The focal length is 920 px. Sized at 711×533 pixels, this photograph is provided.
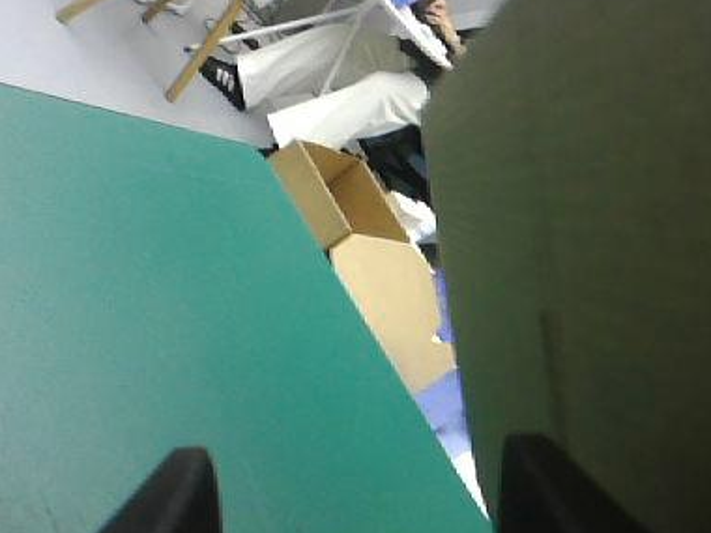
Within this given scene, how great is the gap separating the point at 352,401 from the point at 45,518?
0.398 metres

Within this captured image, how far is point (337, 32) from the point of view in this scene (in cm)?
302.7

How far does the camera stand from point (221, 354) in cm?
65.7

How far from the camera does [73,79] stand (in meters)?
2.146

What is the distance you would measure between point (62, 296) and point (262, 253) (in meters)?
0.306

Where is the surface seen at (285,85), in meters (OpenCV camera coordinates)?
(-0.232, -0.601, 3.056)

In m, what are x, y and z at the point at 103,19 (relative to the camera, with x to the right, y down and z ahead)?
(-0.673, -0.662, 2.479)

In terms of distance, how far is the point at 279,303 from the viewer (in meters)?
0.794

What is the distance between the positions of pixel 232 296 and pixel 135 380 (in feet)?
0.608

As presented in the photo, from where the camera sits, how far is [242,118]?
9.462ft

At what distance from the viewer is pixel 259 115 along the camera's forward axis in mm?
3013

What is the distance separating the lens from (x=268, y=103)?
3068 mm

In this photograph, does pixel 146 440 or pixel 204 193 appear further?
pixel 204 193

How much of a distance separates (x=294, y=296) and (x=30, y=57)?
1459 mm

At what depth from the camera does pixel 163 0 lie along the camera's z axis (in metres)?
2.659

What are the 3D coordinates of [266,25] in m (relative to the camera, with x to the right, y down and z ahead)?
(-0.322, -0.877, 3.356)

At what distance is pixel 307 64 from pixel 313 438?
2.487m

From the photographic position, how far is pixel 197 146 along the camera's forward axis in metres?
0.852

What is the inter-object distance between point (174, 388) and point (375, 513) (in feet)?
0.698
